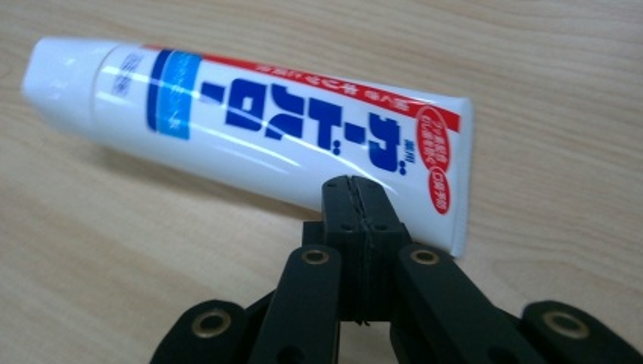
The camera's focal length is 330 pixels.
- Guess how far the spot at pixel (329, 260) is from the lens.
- 7.0 centimeters.
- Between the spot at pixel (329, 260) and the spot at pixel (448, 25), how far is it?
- 13.4 centimeters.
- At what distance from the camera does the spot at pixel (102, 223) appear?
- 12.8 centimeters.
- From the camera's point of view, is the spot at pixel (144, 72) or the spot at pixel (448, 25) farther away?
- The spot at pixel (448, 25).
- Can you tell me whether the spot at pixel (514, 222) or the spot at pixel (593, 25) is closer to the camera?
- The spot at pixel (514, 222).
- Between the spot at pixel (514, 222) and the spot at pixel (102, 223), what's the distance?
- 15.5 centimeters.
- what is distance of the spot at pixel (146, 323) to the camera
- 11.3 centimeters.
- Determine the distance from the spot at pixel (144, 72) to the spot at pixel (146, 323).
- 8.8 centimeters.
